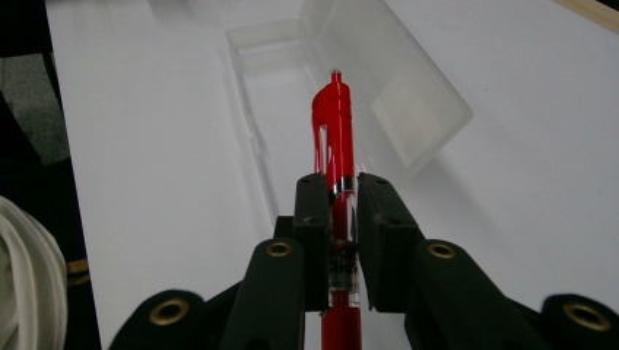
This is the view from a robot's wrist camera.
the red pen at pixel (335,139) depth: 9.8 cm
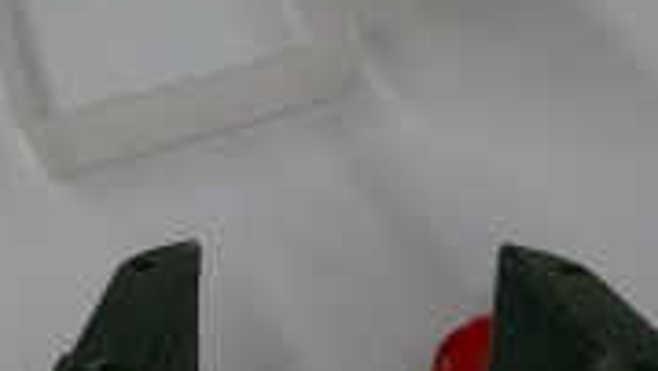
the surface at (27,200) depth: 16.3 cm
